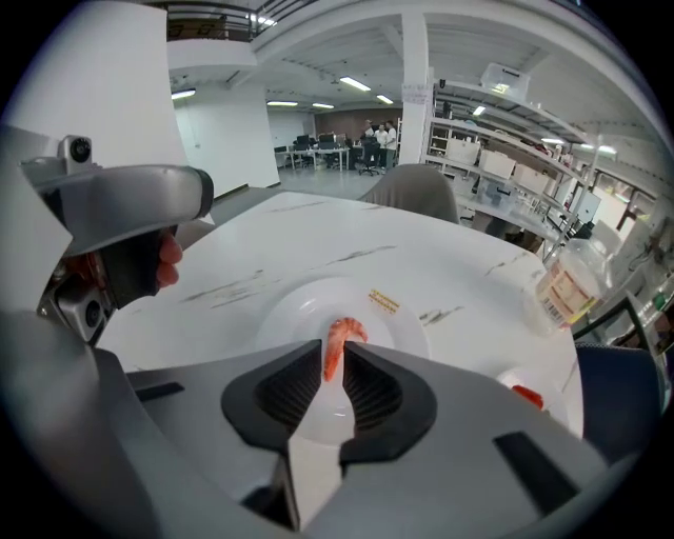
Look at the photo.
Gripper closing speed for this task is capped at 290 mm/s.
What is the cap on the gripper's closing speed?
290 mm/s

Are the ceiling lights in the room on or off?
On

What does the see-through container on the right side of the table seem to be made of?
Clear plastic

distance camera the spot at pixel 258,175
It's about 362.2 cm away.

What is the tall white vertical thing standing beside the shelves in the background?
A pillar

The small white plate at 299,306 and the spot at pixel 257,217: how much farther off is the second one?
About 17.4 cm further away.

